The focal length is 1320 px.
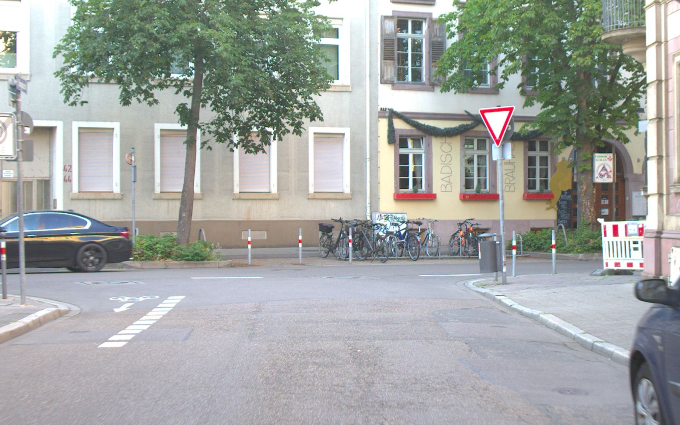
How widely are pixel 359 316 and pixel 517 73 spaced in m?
22.9

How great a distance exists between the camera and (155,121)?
39877 mm

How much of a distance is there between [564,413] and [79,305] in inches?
482

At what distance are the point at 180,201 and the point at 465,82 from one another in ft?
30.8

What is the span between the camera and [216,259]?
3380 cm

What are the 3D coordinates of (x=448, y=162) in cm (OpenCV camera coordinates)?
(362, -164, 4383)

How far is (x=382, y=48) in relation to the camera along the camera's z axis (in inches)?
1682

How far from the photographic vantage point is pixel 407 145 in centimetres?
4317

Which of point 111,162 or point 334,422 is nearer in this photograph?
point 334,422

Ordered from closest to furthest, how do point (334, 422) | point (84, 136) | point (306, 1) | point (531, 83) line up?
1. point (334, 422)
2. point (306, 1)
3. point (84, 136)
4. point (531, 83)

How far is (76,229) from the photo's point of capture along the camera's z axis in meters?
29.6

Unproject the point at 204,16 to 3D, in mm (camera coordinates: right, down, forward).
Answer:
(-3272, -4712, 31826)

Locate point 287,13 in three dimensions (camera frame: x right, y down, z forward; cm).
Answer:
(-143, -543, 3613)

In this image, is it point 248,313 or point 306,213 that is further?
point 306,213

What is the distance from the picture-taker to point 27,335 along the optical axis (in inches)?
627

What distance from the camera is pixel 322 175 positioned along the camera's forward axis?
138 feet

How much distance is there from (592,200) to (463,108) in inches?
260

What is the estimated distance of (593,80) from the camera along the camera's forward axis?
38.4 meters

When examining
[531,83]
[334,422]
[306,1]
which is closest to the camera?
[334,422]

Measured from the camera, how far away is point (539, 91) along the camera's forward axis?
4511 cm

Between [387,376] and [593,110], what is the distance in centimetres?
2823

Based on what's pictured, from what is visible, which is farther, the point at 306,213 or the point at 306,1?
the point at 306,213

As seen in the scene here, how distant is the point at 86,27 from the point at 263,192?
7.40 m
